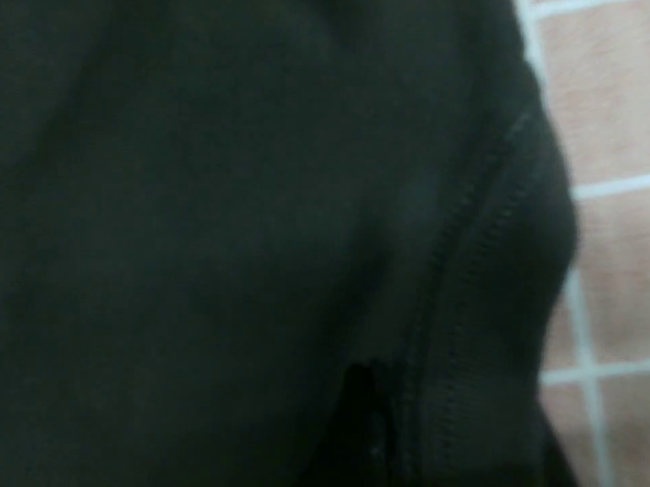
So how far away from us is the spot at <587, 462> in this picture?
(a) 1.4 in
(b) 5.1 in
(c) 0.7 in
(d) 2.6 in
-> (b) 5.1 in
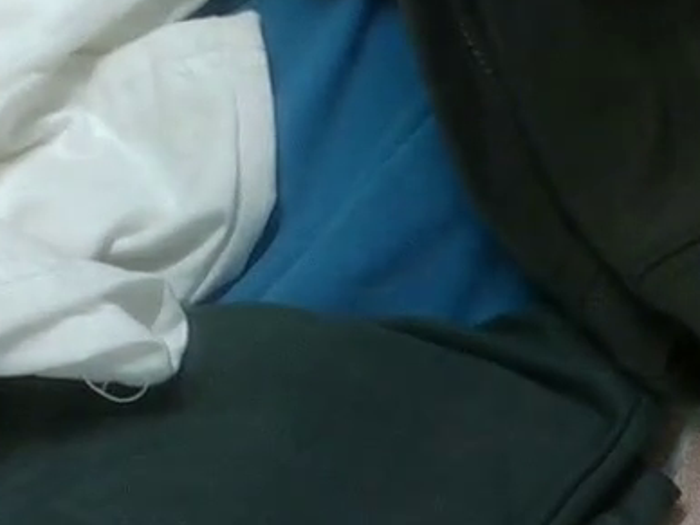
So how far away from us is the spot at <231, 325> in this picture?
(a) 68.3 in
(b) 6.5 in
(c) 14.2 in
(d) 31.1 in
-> (c) 14.2 in
